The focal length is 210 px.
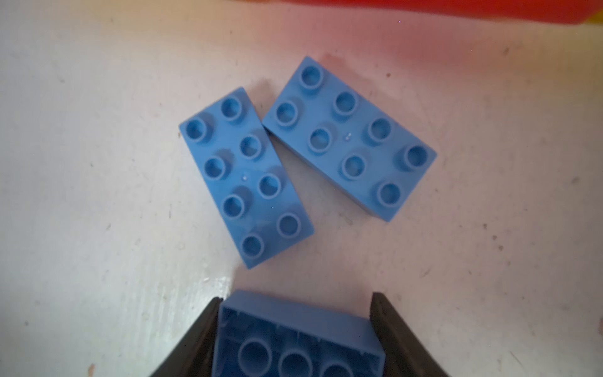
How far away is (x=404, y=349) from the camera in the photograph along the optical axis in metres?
0.065

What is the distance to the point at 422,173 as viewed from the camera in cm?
8.2

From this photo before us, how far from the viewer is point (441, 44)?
0.101 m

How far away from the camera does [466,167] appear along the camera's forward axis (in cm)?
10.0

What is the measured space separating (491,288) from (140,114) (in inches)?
7.40

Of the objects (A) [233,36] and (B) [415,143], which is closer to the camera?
(B) [415,143]

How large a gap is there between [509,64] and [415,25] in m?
0.046

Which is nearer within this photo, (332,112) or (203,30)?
(332,112)

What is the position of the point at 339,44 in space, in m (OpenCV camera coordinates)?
(0.023, -0.066, 0.103)

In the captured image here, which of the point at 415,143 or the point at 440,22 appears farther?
the point at 440,22

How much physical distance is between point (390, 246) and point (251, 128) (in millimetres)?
82

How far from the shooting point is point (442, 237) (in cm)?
10.0

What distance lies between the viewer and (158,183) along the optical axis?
10.8cm

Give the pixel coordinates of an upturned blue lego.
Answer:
(298, 340)

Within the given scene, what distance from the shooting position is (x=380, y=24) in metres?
0.102

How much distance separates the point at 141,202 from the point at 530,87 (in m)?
0.195

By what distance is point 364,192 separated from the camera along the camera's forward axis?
0.273 ft

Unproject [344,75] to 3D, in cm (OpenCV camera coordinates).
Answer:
(2.5, -5.2, 10.3)
